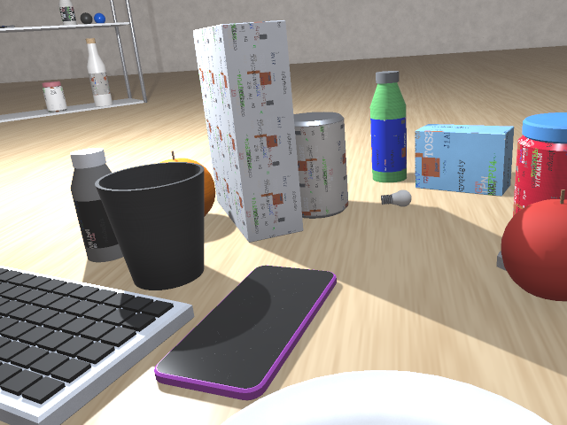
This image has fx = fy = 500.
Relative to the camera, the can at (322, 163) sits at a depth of 21.4 inches.
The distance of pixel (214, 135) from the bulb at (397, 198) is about 8.8 inches.
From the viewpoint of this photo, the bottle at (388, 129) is 25.6 inches away.
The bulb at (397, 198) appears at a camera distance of 22.4 inches.
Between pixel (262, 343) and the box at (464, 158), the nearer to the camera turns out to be pixel (262, 343).
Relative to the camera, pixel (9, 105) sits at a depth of 88.0 inches.
